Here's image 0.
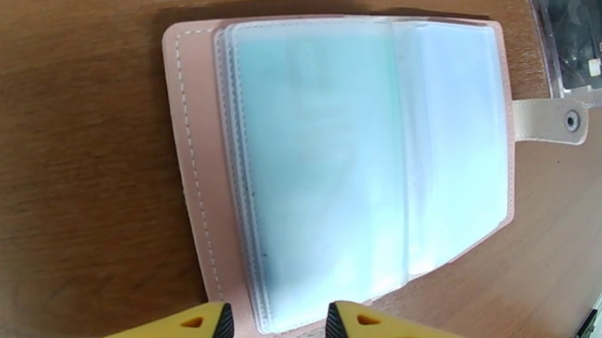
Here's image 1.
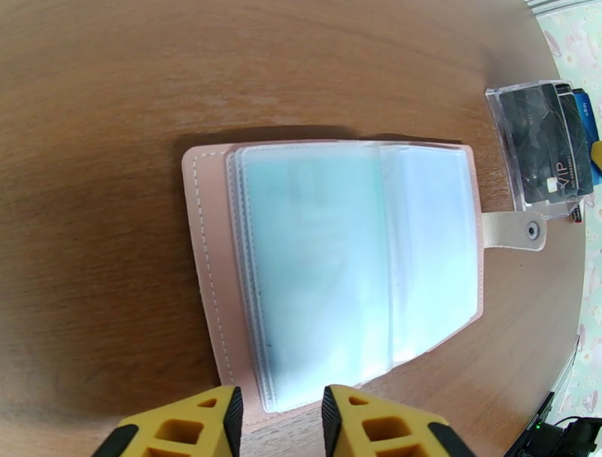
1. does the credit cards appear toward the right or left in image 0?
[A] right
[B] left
[A]
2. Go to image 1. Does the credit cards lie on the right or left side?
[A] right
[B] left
[A]
